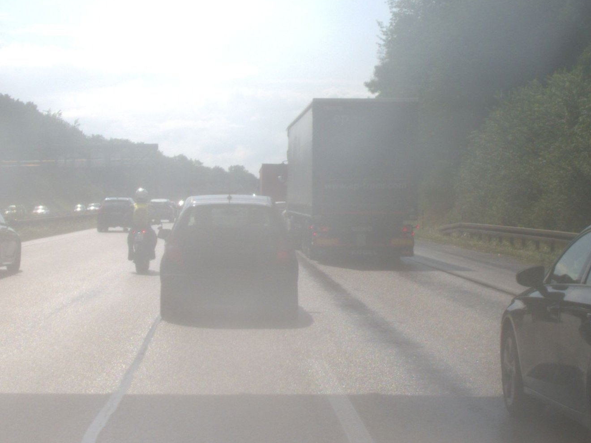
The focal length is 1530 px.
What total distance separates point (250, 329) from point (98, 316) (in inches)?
94.0

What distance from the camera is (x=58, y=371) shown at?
44.7ft

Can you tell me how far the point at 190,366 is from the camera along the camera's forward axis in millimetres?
13865

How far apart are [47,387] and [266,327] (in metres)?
6.46

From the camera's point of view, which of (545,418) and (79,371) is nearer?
(545,418)

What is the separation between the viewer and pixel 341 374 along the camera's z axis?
1337 cm

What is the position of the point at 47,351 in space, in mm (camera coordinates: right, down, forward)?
(-2402, 1249, 14824)

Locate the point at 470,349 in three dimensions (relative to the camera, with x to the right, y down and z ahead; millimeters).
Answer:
(1776, 1293, 15637)

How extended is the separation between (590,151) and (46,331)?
3719 centimetres

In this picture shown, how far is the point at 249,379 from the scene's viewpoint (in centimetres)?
1264

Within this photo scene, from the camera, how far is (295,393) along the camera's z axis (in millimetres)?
12192

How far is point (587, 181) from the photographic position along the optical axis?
49.9m

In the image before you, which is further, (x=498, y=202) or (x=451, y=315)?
(x=498, y=202)

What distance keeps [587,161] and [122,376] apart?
38.2 metres

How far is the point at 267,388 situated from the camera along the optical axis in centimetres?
1246

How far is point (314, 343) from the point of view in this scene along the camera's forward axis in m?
16.0

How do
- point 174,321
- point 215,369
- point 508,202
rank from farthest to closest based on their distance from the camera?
point 508,202
point 174,321
point 215,369

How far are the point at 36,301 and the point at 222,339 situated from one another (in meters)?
6.50

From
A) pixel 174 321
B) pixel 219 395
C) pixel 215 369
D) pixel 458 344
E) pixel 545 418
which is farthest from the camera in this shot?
pixel 174 321

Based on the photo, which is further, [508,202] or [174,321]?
[508,202]

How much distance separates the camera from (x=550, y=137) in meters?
59.8

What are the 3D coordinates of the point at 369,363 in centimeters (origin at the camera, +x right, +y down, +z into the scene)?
(69, 131, 1424)

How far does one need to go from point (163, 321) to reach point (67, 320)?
137cm
